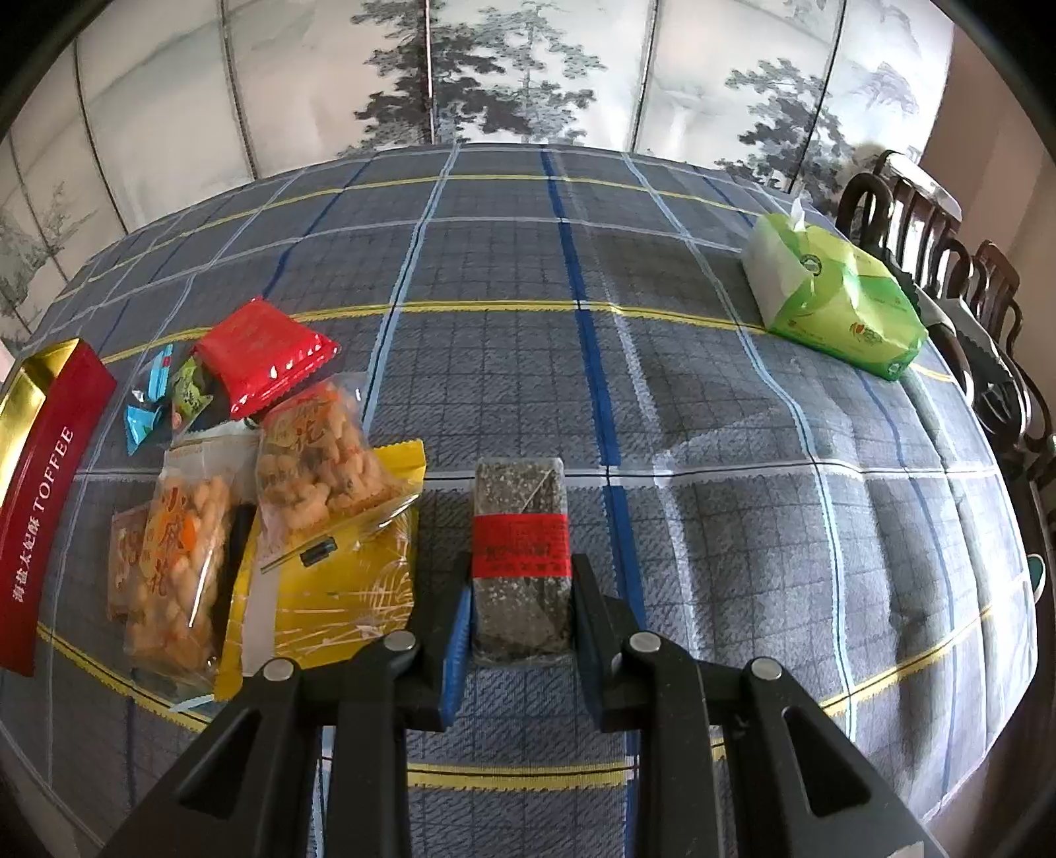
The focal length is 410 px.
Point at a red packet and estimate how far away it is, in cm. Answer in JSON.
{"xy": [262, 352], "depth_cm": 16.9}
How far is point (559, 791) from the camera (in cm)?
9.5
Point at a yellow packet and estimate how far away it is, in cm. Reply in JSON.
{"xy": [354, 597], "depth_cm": 10.7}
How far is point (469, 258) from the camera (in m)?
0.239
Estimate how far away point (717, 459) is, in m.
0.160
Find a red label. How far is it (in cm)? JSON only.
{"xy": [529, 543], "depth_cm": 10.7}
